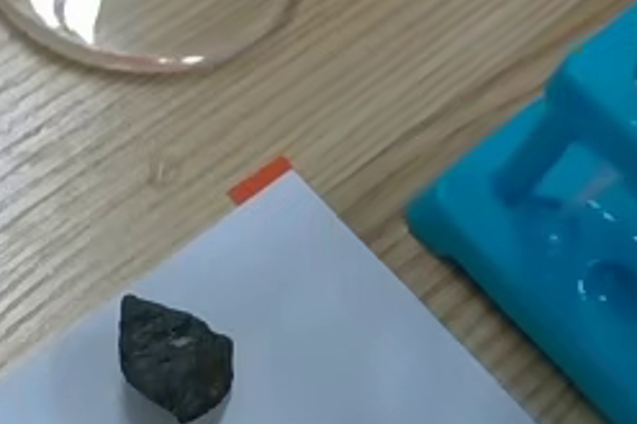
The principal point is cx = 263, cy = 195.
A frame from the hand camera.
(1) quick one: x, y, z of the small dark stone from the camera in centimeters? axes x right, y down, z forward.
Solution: (-1.9, 3.4, 20.9)
